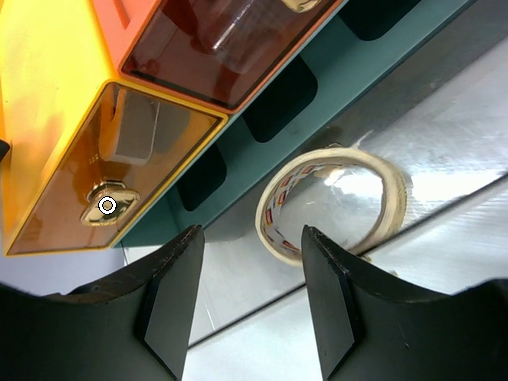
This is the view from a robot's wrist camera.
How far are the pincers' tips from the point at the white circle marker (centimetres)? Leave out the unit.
10.1
